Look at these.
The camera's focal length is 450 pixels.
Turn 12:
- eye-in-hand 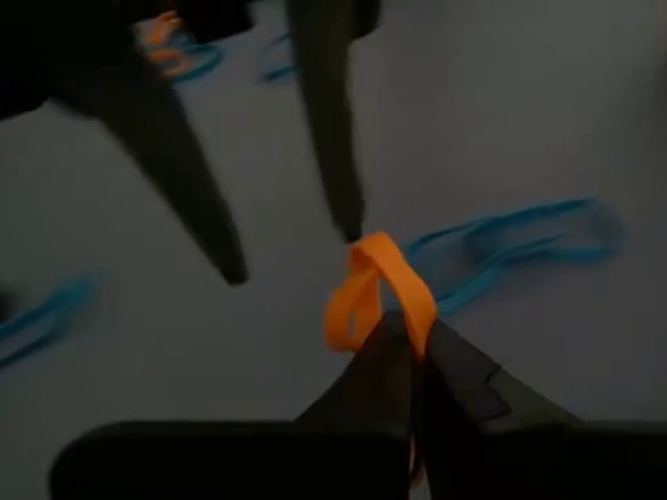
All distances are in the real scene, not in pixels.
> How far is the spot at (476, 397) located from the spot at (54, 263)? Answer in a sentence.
A straight line from the spot at (476, 397) to the spot at (54, 263) would be 0.290 meters long.
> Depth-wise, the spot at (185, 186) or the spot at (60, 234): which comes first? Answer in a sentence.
Between the spot at (185, 186) and the spot at (60, 234), the one more in the foreground is the spot at (185, 186).
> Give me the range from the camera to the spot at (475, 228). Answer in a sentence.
Relative to the camera, the spot at (475, 228) sits at a depth of 0.228 meters.
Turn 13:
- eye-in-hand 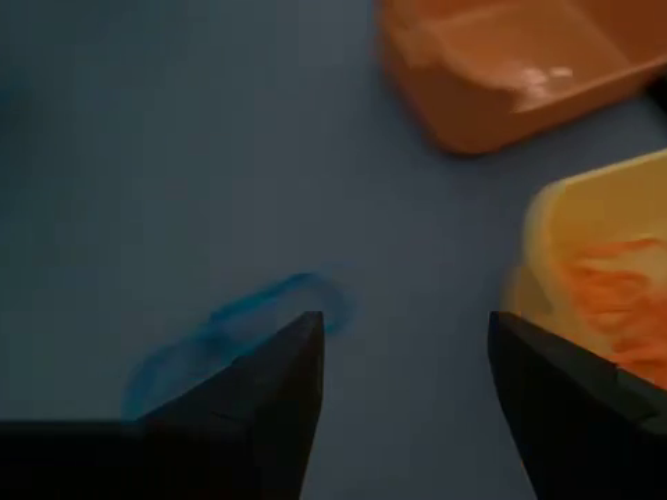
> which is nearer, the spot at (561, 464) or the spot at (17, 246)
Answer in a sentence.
Between the spot at (561, 464) and the spot at (17, 246), the one closer to the camera is the spot at (561, 464).
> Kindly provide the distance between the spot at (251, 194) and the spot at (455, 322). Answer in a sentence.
The segment joining the spot at (251, 194) and the spot at (455, 322) has a length of 0.139 meters.
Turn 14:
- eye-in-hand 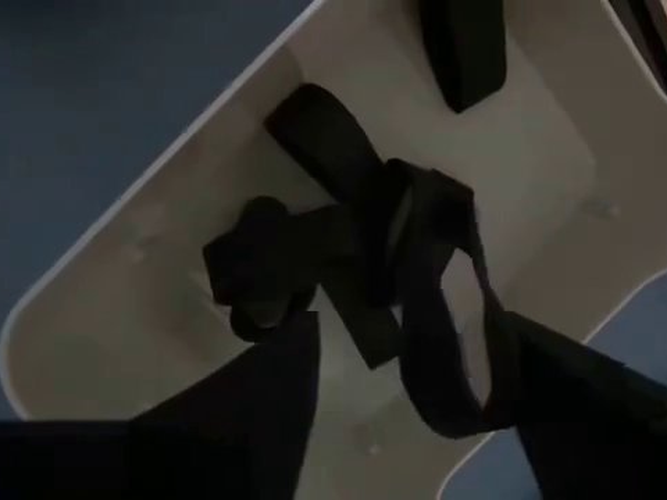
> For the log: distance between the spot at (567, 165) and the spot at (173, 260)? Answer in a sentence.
The actual distance between the spot at (567, 165) and the spot at (173, 260) is close to 0.171 meters.
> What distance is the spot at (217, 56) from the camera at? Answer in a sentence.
Looking through the camera, the spot at (217, 56) is about 0.169 meters away.
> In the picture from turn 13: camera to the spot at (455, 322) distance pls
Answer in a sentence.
In camera coordinates, the spot at (455, 322) has a depth of 0.242 meters.
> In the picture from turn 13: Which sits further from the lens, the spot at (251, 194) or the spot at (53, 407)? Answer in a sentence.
Between the spot at (53, 407) and the spot at (251, 194), the one lying at greater depth is the spot at (251, 194).
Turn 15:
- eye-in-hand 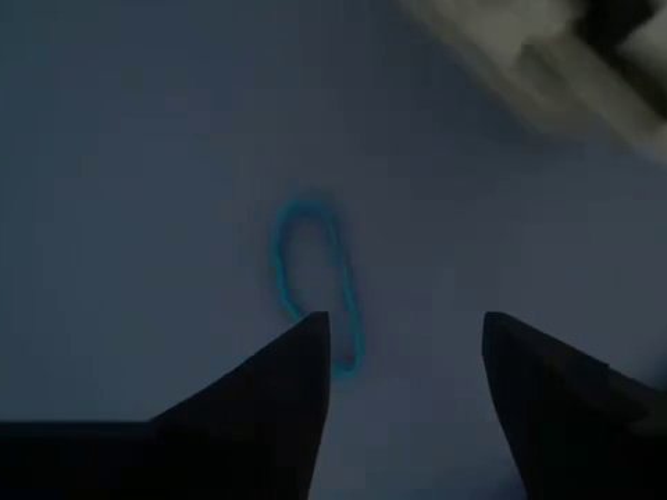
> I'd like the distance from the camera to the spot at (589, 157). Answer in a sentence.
The picture puts the spot at (589, 157) at a depth of 0.182 meters.
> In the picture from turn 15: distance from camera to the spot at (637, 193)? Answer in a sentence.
Relative to the camera, the spot at (637, 193) sits at a depth of 0.183 meters.
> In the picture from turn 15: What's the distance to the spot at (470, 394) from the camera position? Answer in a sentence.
From where the picture was taken, the spot at (470, 394) is about 0.202 meters away.
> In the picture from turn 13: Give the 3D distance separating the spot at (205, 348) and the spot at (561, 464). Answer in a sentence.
The distance of the spot at (205, 348) from the spot at (561, 464) is about 0.192 meters.
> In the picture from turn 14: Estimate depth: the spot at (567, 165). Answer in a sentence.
From where the picture was taken, the spot at (567, 165) is about 0.192 meters away.
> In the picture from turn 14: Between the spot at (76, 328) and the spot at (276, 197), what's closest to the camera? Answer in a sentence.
Of the spot at (76, 328) and the spot at (276, 197), the shallower in depth is the spot at (76, 328).
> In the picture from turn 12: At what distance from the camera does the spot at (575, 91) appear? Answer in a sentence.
The estimated depth of the spot at (575, 91) from the camera is 0.288 meters.
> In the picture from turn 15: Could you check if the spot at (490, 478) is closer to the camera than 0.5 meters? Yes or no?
Yes
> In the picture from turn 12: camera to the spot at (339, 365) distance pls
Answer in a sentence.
The distance between the lens and the spot at (339, 365) is 0.201 meters.
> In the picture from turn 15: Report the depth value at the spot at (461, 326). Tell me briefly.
The spot at (461, 326) sits 0.197 meters from the camera.
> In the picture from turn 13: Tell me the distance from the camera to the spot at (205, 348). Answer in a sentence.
From where the picture was taken, the spot at (205, 348) is about 0.234 meters away.
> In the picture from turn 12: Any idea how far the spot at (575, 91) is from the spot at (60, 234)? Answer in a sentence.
The straight-line distance between the spot at (575, 91) and the spot at (60, 234) is 0.350 meters.
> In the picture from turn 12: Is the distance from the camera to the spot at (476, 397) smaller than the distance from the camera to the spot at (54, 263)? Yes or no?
Yes
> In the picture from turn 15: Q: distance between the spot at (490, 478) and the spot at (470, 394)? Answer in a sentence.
The vector from the spot at (490, 478) to the spot at (470, 394) has a length of 0.045 meters.
